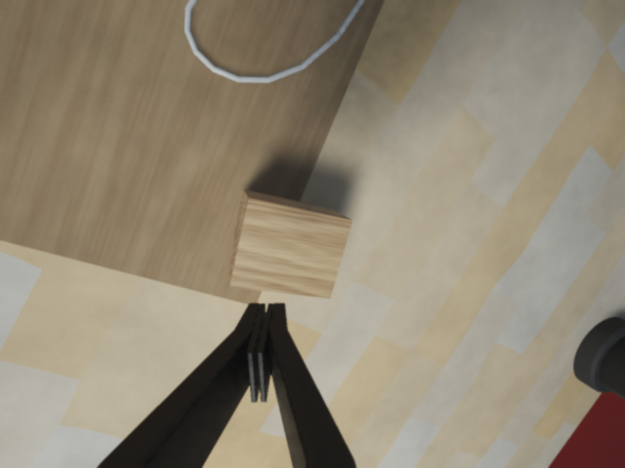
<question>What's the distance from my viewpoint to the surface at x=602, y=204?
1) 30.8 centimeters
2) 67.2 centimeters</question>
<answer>1)</answer>
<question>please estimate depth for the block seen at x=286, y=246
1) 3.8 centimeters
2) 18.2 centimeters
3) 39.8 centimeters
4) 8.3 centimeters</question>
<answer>2)</answer>
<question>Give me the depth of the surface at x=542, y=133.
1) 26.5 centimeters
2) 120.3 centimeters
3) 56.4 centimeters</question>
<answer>1)</answer>
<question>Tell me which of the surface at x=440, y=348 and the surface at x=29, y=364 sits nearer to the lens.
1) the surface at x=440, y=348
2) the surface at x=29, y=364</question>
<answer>2)</answer>
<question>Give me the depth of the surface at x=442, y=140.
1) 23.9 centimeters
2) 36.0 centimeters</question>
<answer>1)</answer>
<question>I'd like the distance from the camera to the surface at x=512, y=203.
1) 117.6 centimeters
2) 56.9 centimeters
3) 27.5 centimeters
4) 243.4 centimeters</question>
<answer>3)</answer>
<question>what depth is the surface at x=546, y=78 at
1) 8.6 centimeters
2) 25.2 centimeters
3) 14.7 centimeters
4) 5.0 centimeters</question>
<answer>2)</answer>
